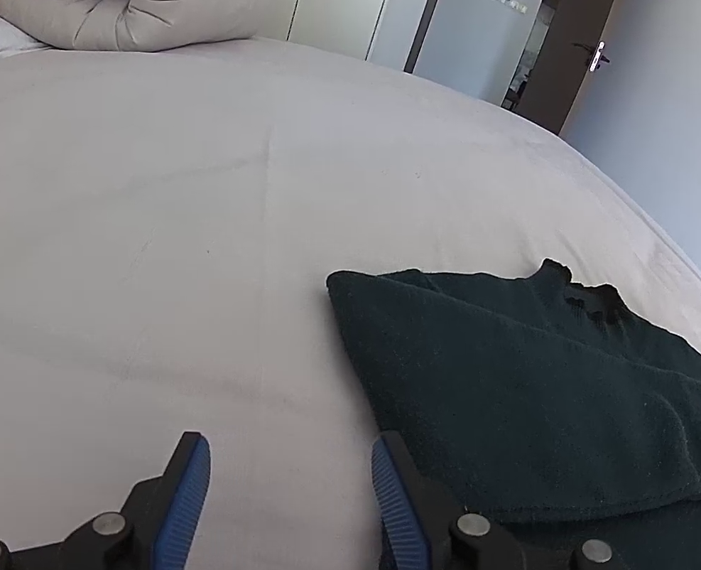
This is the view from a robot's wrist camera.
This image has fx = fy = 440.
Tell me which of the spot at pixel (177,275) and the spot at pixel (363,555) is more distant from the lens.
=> The spot at pixel (177,275).
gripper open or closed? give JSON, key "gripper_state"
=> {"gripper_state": "open"}
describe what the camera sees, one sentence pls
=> A folded dark green garment lies on a pale sheet-covered bed, with two blue-padded gripper fingers in the foreground and a door and light-coloured walls in the background.
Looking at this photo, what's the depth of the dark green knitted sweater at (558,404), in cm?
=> 19.9 centimetres.
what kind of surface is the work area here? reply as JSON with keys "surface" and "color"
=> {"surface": "bed covered with a sheet", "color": "off-white"}
